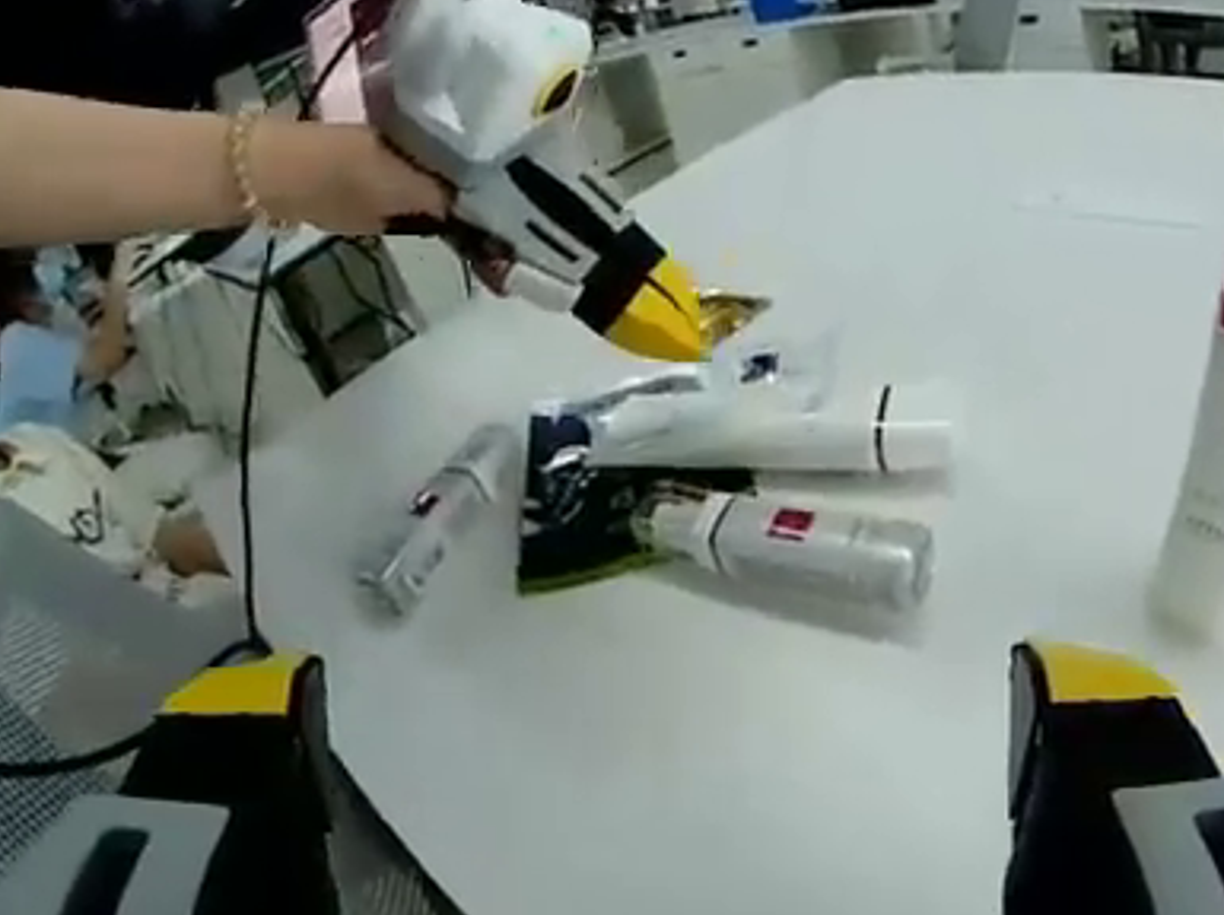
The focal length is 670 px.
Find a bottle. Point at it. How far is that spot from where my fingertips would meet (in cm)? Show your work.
Where the fingertips would meet: pixel (721, 637), depth ≈ 12.8 cm
Bottle: pixel (755, 538), depth ≈ 25.1 cm
Forward = object depth − fingertip depth = 25.1 − 12.8 = 12.3 cm
Right of the fingertips ≈ 2.3 cm
Down from the fingertips ≈ 1.2 cm
Total distance = √(forward² + right² + down²) = √(12.3² + 2.3² + 1.2²) = 12.6 cm
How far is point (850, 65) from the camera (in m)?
2.693
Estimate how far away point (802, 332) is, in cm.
42.8
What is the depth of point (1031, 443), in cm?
28.2
